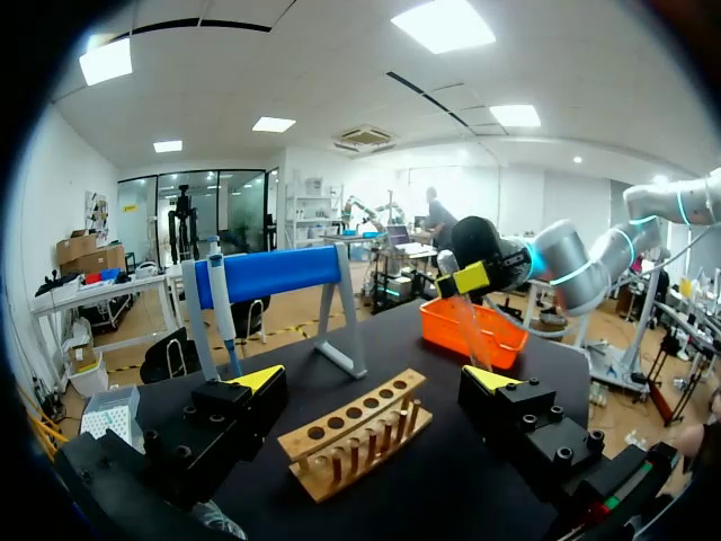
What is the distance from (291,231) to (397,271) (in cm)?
247.6

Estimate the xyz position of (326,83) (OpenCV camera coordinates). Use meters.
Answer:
(-0.517, -2.218, 1.952)

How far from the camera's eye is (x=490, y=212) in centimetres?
470.6

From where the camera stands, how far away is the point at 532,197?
12.948ft

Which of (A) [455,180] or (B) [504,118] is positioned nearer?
(B) [504,118]

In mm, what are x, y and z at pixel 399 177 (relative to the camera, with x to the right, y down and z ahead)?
(763, -2978, 6312)

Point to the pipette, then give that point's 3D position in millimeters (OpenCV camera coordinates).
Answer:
[219, 304], at (-208, 30, 277)

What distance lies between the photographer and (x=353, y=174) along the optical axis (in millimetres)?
5353

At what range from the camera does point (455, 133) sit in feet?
10.75

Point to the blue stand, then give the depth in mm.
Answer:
(270,274), 357 mm

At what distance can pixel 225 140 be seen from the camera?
10.555ft

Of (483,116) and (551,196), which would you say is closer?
(483,116)

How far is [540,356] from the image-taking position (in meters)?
0.53

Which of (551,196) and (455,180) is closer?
(551,196)

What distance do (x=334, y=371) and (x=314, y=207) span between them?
188.96 inches

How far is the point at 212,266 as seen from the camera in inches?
10.70

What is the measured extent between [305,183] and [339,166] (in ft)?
3.37

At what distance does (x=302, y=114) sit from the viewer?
2.73 m

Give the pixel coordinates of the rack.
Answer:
(354, 434)

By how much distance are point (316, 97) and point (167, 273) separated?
2.56 m
